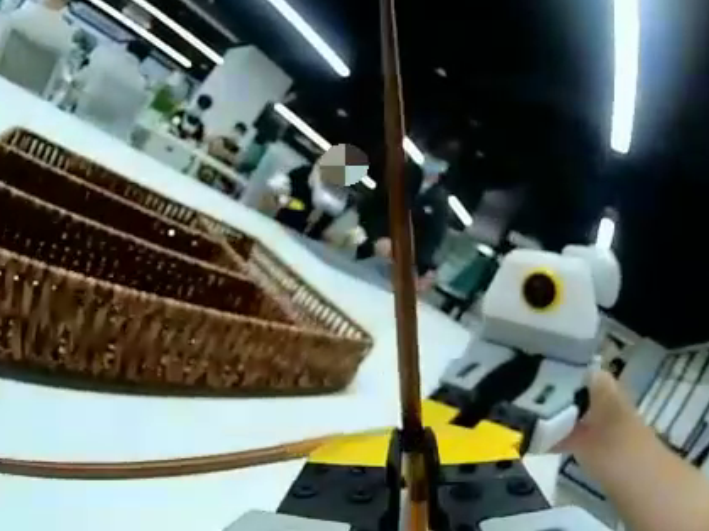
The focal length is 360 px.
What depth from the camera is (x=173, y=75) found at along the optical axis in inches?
131.39

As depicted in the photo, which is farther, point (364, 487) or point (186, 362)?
point (186, 362)

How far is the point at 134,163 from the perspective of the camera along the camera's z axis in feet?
2.19

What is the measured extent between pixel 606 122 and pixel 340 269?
257.3 centimetres

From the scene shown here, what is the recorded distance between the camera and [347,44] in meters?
3.09

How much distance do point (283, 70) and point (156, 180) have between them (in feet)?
12.75

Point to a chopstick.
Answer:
[396,213]

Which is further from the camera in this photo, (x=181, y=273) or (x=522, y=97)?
(x=522, y=97)

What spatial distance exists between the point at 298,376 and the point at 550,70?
9.421ft

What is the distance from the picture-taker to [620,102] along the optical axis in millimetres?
1721

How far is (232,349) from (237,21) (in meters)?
4.52

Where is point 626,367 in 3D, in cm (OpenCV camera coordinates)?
(376.5, 142.9, 379.1)

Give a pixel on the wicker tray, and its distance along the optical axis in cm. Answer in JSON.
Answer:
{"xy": [104, 290], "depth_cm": 12.5}

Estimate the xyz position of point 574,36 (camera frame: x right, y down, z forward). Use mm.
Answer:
(1424, -1585, 1713)

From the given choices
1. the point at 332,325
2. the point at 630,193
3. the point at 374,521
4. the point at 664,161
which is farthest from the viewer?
the point at 630,193

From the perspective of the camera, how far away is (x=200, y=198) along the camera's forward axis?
77.1 cm

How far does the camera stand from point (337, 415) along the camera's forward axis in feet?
0.83

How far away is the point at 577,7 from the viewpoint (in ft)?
4.88

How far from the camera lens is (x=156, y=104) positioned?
2412 mm
